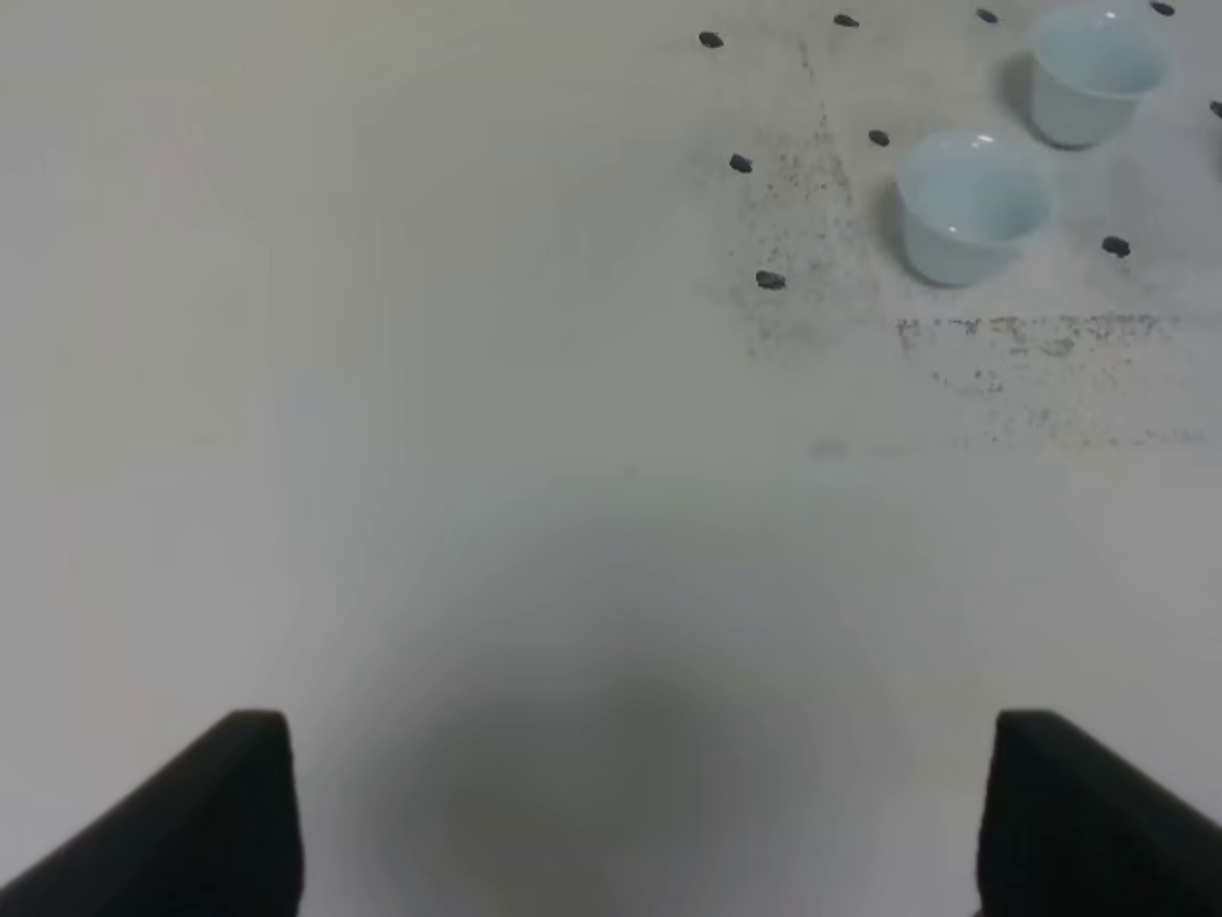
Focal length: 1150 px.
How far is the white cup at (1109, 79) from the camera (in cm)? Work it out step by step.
Actual size: about 4.7 cm
Opposite edges: (1032, 74), (1159, 83)
Apparent size = sqrt((1159 - 1032)^2 + (83 - 74)^2) = 127 px
Distance from the camera = focal length * actual size / apparent size = 1150 * 4.7 / 127 = 42.6 cm
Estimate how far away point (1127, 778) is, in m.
0.101
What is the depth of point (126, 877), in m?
0.085
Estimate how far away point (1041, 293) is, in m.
0.432
